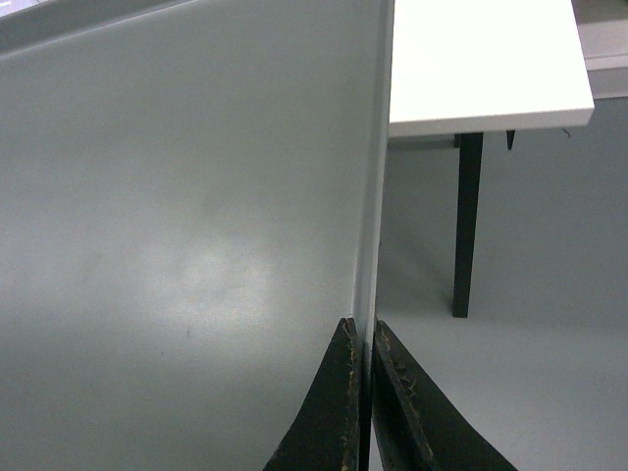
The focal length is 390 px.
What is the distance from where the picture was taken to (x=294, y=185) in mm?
132

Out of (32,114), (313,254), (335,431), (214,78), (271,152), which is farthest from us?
(32,114)

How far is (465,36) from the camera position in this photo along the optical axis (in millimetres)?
402

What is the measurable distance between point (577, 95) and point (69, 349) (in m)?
0.415

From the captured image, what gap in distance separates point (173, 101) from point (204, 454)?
0.139 m

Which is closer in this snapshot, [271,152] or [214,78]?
[271,152]

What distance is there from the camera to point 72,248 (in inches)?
6.23

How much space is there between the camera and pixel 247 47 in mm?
167

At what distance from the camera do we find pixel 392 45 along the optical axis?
139 mm

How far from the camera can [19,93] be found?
0.749 ft

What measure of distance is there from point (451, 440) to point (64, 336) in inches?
5.50

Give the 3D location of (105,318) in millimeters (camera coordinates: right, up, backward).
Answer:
(-76, -27, -139)

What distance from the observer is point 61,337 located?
0.143 metres

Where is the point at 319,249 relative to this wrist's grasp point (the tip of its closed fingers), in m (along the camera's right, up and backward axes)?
(-0.010, 0.020, -0.019)

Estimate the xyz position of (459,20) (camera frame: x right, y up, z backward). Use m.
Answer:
(0.147, 0.235, -0.416)

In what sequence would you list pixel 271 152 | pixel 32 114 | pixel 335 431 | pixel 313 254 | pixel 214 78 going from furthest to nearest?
pixel 32 114 → pixel 214 78 → pixel 271 152 → pixel 313 254 → pixel 335 431

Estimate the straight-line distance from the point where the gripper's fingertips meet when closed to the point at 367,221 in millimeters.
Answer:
32

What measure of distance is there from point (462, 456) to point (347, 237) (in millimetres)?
69

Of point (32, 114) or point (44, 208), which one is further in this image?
point (32, 114)

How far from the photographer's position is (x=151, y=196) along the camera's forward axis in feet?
0.504

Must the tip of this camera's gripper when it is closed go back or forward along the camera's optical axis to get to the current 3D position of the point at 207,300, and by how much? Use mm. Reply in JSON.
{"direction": "forward", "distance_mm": 26}

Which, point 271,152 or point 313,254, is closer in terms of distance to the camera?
point 313,254

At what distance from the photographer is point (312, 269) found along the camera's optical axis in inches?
4.65

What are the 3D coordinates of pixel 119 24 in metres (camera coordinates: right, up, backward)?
(-0.109, 0.117, -0.212)

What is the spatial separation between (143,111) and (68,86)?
6.8 cm

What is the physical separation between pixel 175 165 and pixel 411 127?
0.897 ft

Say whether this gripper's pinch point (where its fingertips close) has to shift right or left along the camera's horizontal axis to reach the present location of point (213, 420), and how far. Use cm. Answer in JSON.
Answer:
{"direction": "left", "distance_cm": 3.9}
